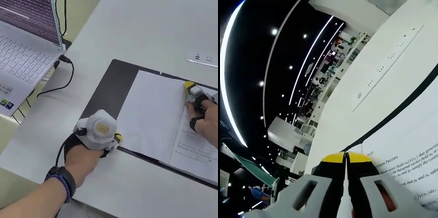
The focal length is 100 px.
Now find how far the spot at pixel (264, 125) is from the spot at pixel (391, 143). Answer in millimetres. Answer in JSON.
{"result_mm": 4906}
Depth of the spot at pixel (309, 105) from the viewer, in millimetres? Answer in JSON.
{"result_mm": 4982}
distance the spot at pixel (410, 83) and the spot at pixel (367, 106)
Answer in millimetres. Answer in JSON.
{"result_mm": 95}
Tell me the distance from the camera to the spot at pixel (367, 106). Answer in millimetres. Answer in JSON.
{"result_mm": 170}
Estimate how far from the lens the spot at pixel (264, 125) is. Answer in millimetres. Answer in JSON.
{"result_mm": 3769}
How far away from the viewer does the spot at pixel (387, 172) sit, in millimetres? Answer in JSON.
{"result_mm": 59}
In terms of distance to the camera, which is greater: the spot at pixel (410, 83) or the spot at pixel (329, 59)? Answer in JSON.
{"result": "spot at pixel (329, 59)"}
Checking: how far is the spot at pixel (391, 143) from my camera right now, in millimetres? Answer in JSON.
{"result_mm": 73}
